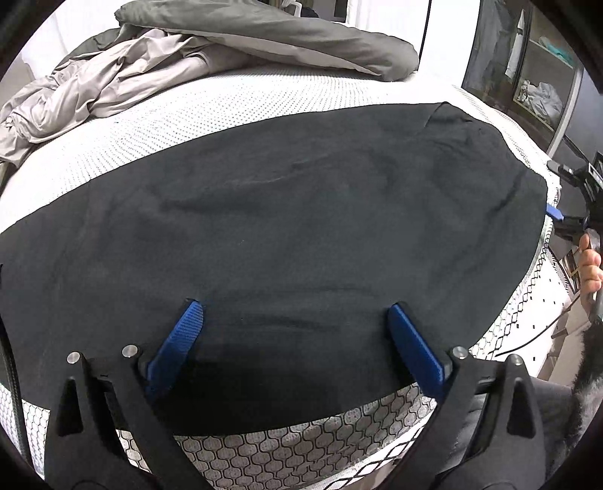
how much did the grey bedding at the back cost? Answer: Can't tell its price from the photo.
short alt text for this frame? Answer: Gripper view of dark fabric on a bed
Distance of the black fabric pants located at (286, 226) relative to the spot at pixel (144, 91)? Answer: 63.0 centimeters.
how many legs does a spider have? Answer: A spider has eight legs.
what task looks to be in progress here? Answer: Looks like someone is using hand-held grippers to handle or fold a piece of clothing.
